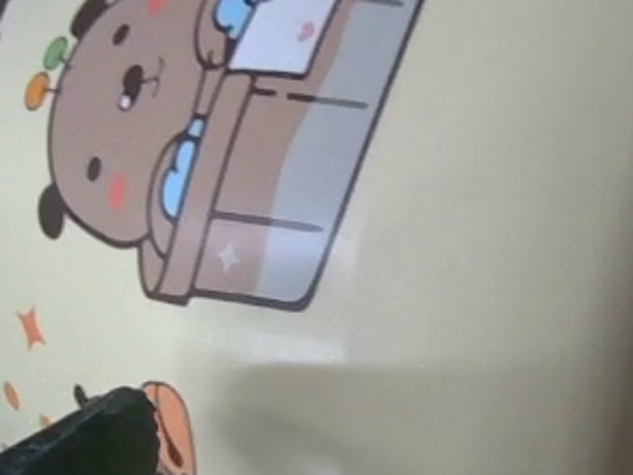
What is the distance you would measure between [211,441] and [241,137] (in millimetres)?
52

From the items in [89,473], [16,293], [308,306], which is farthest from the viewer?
[16,293]

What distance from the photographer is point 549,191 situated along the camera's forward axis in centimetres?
12.8

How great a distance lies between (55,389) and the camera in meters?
0.196

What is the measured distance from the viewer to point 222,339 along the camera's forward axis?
6.22 inches

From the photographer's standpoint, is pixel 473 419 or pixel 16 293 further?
pixel 16 293

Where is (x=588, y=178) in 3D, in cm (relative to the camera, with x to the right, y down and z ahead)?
(3.7, -0.8, 12.7)

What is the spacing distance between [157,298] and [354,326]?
4.3cm

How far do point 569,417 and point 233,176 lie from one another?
68 millimetres

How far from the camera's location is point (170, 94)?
0.176m

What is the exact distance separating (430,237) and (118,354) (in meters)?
0.071

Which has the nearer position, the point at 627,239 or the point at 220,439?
the point at 627,239

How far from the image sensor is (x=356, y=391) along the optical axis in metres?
0.143

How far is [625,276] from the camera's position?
124 mm

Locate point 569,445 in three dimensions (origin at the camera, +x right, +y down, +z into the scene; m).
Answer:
(0.035, 0.029, 0.126)

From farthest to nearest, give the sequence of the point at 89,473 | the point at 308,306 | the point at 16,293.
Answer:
the point at 16,293
the point at 308,306
the point at 89,473

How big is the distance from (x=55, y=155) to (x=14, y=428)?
0.065 m

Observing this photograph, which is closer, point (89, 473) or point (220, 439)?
point (89, 473)

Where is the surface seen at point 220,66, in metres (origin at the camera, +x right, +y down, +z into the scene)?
(-0.016, -0.029, 0.169)

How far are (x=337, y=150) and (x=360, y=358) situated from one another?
3.2 cm

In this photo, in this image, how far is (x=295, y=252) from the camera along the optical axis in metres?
0.149

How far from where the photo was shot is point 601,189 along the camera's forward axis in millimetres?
126

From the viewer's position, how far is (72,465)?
119 millimetres
